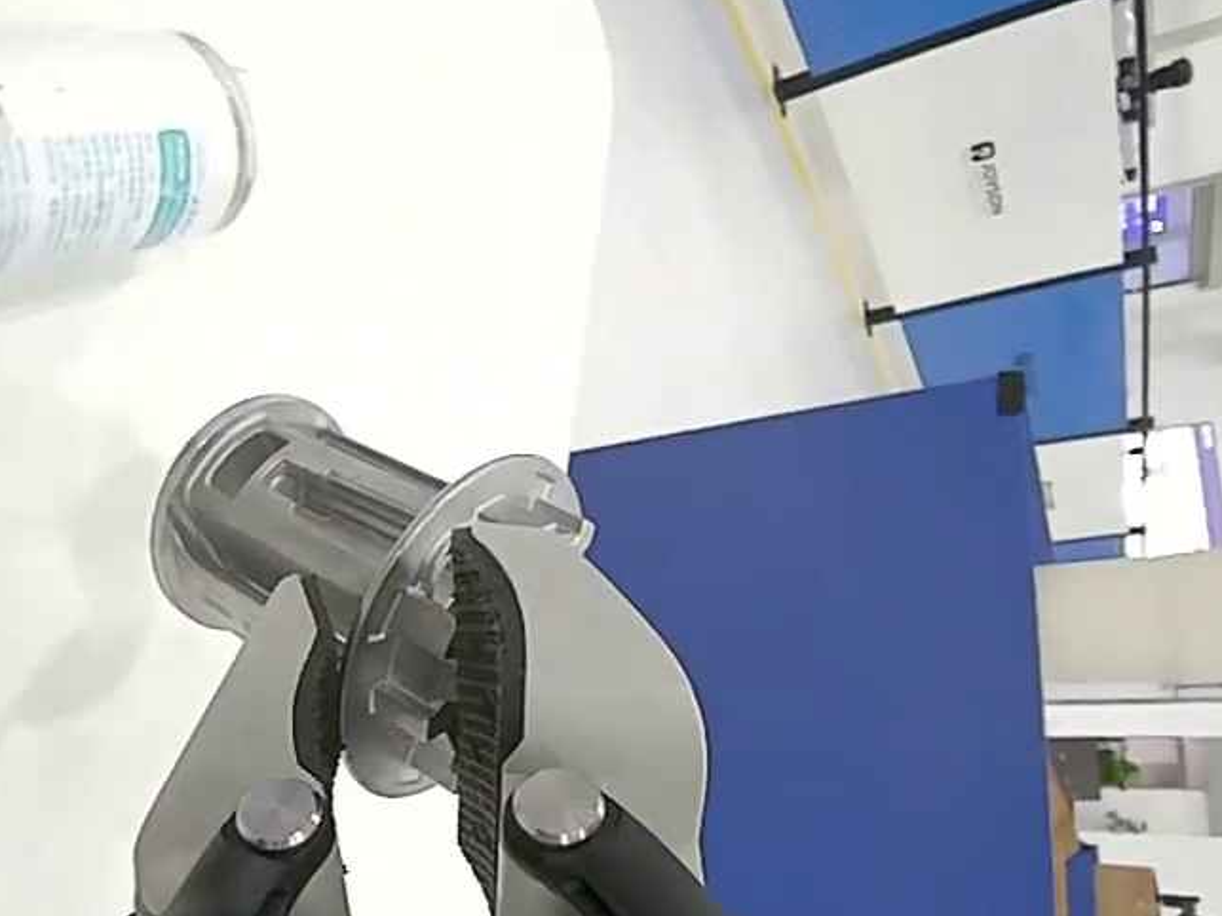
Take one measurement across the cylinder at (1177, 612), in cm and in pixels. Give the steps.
Real size ≈ 7.3 cm
Endpoints: (1175, 556), (1180, 683)
Apparent size = √((1180 - 1175)² + (683 - 556)²) = 127 px
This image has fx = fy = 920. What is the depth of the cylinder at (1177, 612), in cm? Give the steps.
Depth = focal length · real size / apparent size = 920 · 7.3 / 127 = 52.9 cm
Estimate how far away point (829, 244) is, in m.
3.424
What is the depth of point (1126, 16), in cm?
287.4
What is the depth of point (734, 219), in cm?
254.5
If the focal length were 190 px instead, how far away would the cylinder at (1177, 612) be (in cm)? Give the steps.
Depth = focal length · real size / apparent size = 190 · 7.3 / 127 = 10.9 cm
